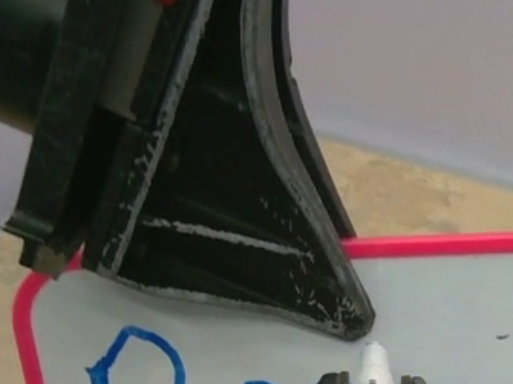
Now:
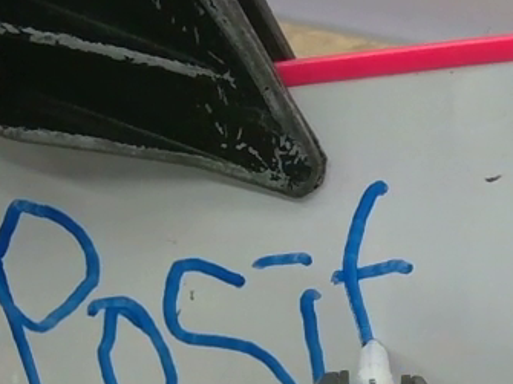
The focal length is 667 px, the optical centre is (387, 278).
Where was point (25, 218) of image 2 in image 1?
[132, 339]
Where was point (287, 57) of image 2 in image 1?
[352, 236]
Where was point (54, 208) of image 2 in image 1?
[156, 334]
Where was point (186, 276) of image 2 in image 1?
out of view
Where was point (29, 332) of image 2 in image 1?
out of view
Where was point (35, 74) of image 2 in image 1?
[173, 248]
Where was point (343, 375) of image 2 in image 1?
on the gripper
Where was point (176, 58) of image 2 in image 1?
[277, 242]
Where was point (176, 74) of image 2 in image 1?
[275, 252]
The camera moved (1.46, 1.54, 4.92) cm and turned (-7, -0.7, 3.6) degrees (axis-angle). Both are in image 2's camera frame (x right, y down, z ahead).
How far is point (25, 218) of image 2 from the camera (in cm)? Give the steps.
In image 1: (132, 339)
Lens distortion: small
Corrected for the turn = (132, 339) rotated by (7, 0.7, -3.6) degrees = (144, 273)
Disparity in x = 144 - 25 = 119 px
Pixels from centre = 144 - 387 = -243 px
Depth = (focal length * move right - pixels from centre * move ahead) / disparity = (667 * 1.46 - (-243) * 4.92) / 119 = (973.82 - (-1195.56)) / 119 = 2169.38 / 119 = 18.2 cm
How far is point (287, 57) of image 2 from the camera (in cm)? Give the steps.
In image 1: (352, 236)
Lens distortion: small
Corrected for the turn = (352, 236) rotated by (7, 0.7, -3.6) degrees = (355, 155)
Disparity in y = 155 - 57 = 98 px
Pixels from centre = 155 - 278 = -123 px
Depth = (focal length * move down - pixels from centre * move ahead) / disparity = (667 * 1.54 - (-123) * 4.92) / 98 = (1027.18 - (-605.16)) / 98 = 1632.34 / 98 = 16.7 cm
